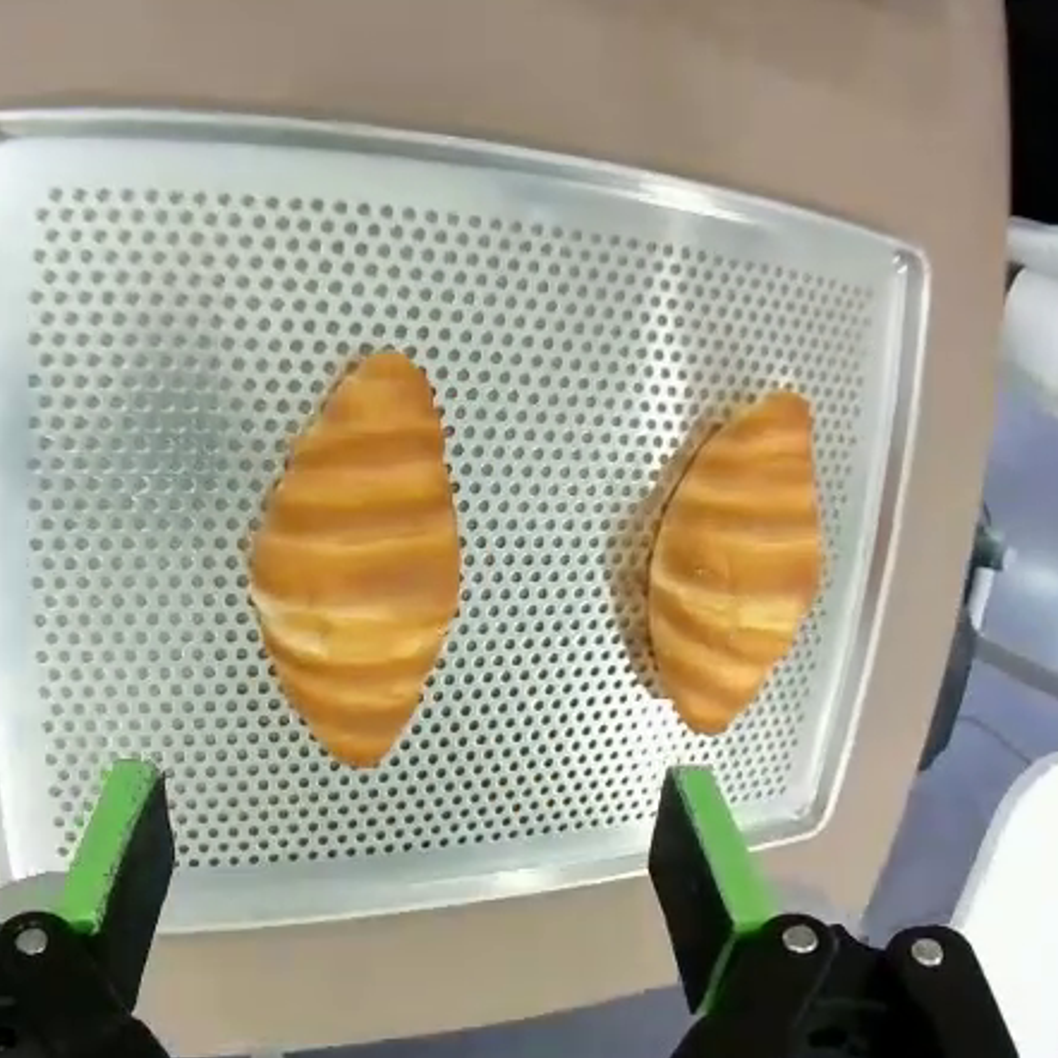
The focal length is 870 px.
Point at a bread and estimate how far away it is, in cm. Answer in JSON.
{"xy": [353, 556], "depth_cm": 27.0}
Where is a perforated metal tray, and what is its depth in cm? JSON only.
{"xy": [166, 281], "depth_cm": 27.6}
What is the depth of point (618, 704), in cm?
36.4
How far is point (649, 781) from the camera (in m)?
0.38
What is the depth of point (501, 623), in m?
0.34
